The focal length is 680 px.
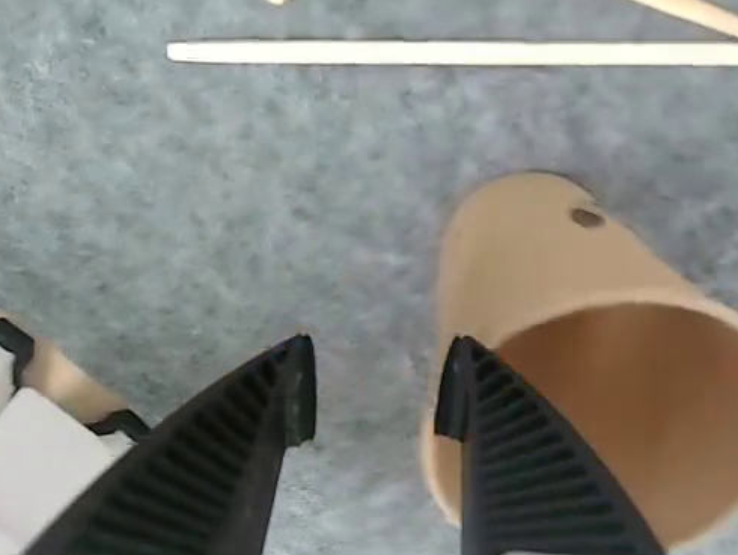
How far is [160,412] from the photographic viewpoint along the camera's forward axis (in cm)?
25.3

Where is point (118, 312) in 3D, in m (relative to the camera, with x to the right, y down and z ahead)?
(-0.085, 0.012, 0.231)

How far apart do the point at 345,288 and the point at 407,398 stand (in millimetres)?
51

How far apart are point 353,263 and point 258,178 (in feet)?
0.136

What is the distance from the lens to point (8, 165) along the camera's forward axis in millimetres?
204

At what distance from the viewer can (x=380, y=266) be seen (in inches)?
8.79

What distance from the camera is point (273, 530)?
285mm

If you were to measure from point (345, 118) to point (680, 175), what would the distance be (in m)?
0.102

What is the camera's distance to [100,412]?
9.98 inches

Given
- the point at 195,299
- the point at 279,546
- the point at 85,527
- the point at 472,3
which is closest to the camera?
the point at 85,527

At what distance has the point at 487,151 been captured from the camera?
0.668ft

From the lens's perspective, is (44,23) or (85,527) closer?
(85,527)

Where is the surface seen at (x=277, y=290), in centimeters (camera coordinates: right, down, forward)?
(-3.0, 0.4, 22.7)

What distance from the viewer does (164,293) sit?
228mm

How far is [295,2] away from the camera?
0.181 metres

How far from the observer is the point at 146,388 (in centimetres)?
24.7

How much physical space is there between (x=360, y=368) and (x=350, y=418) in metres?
0.023

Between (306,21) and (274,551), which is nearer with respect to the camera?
(306,21)

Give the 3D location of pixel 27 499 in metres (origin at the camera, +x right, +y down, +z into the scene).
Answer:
(-0.095, 0.062, 0.191)

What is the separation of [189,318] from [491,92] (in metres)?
0.124

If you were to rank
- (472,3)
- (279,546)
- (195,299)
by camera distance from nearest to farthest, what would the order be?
(472,3), (195,299), (279,546)

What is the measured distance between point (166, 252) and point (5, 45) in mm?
75
